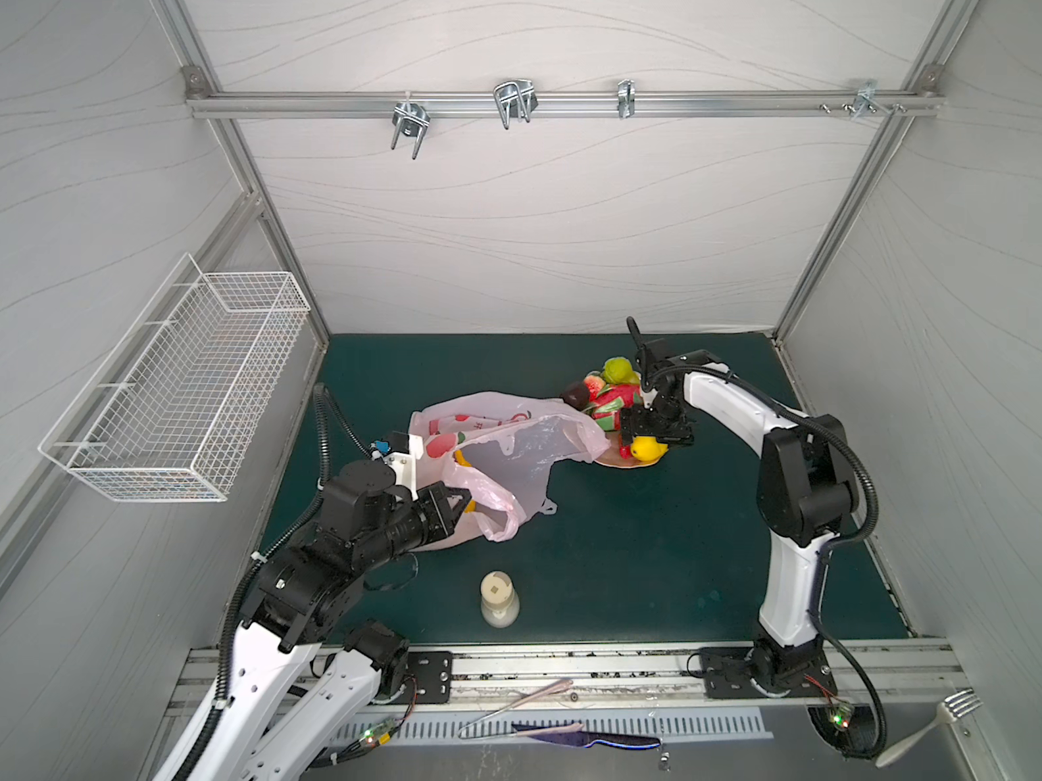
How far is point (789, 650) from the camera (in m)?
0.644
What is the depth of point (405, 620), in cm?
78.9
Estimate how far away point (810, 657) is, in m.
0.661
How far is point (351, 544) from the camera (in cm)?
47.9
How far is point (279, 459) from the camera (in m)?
1.065
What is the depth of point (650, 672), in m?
0.768
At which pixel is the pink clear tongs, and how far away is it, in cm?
(541, 691), 73.4 cm
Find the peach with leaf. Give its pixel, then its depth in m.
(594, 383), 1.023 m
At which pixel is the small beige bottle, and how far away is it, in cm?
(500, 605), 73.7 cm
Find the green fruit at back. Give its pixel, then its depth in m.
(617, 371), 1.032 m
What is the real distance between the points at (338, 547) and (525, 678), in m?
0.453
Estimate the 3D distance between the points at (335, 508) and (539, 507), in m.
0.464
